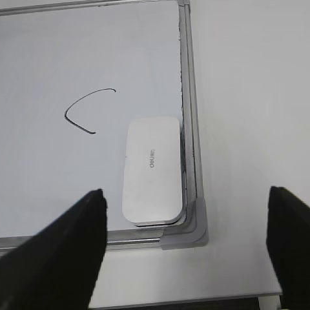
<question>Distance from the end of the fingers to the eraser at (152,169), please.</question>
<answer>~21.5 cm</answer>
